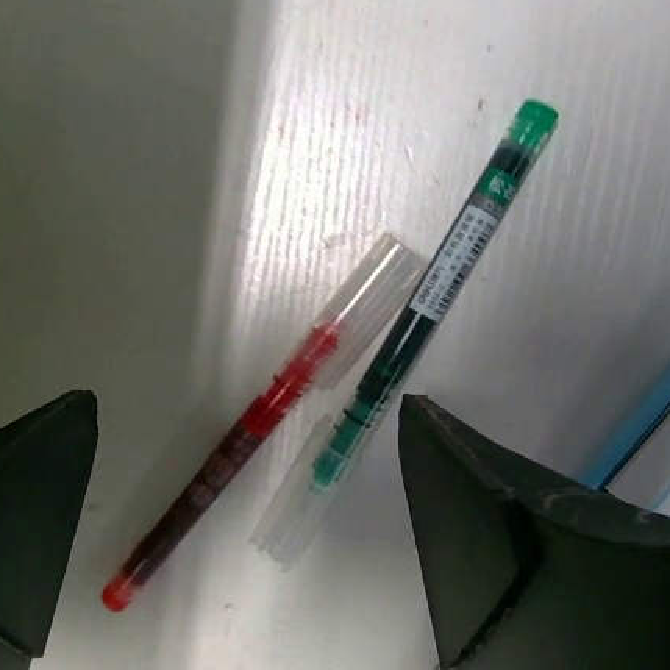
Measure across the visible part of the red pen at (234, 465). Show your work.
Real span ≈ 14.1 cm
Endpoints: (118, 611), (407, 250)
Span in the image = √((407 − 118)² + (611 − 250)²) = 462 px
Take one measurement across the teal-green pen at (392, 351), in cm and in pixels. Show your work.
Real span ≈ 14.2 cm
Endpoints: (271, 553), (541, 104)
Span in the image = √((541 − 271)² + (553 − 104)²) = 524 px
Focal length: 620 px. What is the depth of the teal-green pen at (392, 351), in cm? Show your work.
Distance = focal length × real span / span in the image = 620 × 14.2 / 524 = 16.8 cm
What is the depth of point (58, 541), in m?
0.123
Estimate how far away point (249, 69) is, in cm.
16.9
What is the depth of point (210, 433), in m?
0.183
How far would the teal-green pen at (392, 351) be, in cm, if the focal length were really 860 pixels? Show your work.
Distance = focal length × real span / span in the image = 860 × 14.2 / 524 = 23.3 cm
